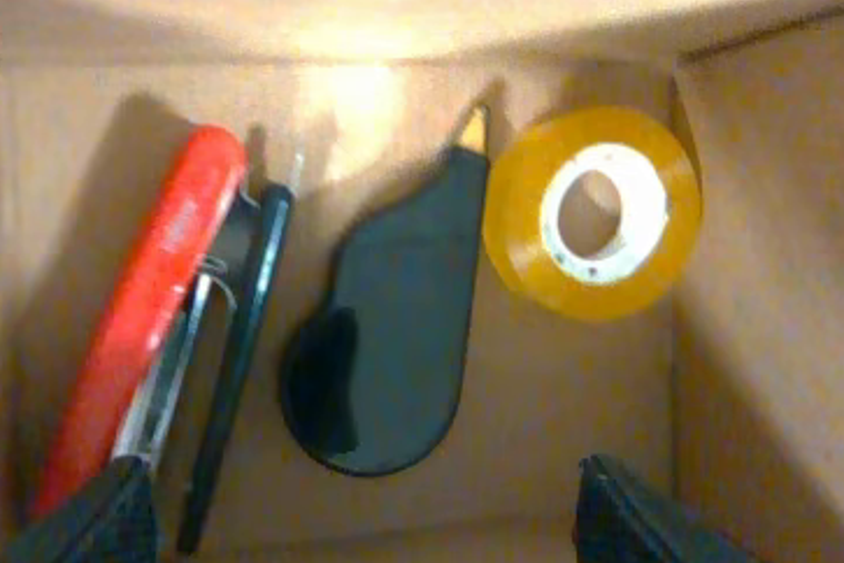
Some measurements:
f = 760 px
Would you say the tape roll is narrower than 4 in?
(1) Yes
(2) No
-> 1
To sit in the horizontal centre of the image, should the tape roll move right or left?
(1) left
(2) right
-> 1
